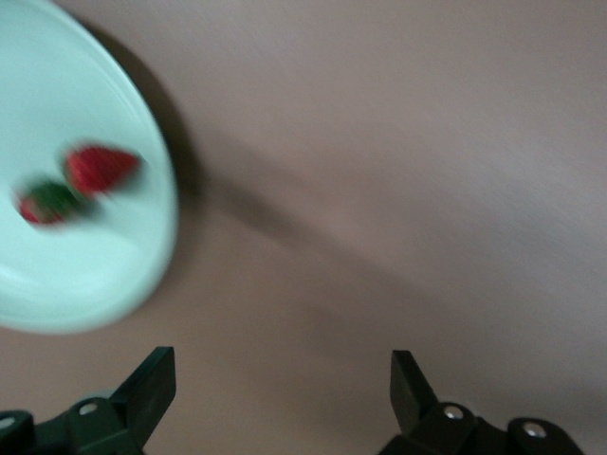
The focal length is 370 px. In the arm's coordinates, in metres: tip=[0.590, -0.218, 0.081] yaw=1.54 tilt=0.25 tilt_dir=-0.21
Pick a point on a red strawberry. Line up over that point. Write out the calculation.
Red strawberry: pixel (96, 168)
Where the gripper would land: (296, 281)
Offset right in the picture ≈ -0.102 m
Offset up in the picture ≈ 0.083 m
Picture right, in the arm's axes = (cos(yaw), sin(yaw)) = (cos(1.54), sin(1.54)) = (0.031, 1.000)
Picture up, in the arm's axes = (-sin(yaw), cos(yaw)) = (-1.000, 0.031)
Move = offset right × picture right + offset up × picture up = -0.102 × (0.031, 1.000) + 0.083 × (-1.000, 0.031) = (-0.086, -0.099) m
Target = tip + move = (0.590, -0.218) + (-0.086, -0.099) = (0.504, -0.317) m
Distance to move = √((-0.086)² + (-0.099)²) = 0.131 m
Lined up already (within 0.02 m)? 0.131 ≥ 0.02, so no
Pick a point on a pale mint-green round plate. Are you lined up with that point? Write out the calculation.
Pale mint-green round plate: pixel (72, 277)
Where the gripper would land: (296, 281)
Offset right in the picture ≈ -0.150 m
Offset up in the picture ≈ 0.006 m
Picture right, in the arm's axes = (cos(yaw), sin(yaw)) = (cos(1.54), sin(1.54)) = (0.031, 1.000)
Picture up, in the arm's axes = (-sin(yaw), cos(yaw)) = (-1.000, 0.031)
Move = offset right × picture right + offset up × picture up = -0.150 × (0.031, 1.000) + 0.006 × (-1.000, 0.031) = (-0.011, -0.150) m
Target = tip + move = (0.590, -0.218) + (-0.011, -0.150) = (0.579, -0.368) m
Distance to move = √((-0.011)² + (-0.150)²) = 0.150 m
Lined up (within 0.02 m)? 0.150 ≥ 0.02, so no
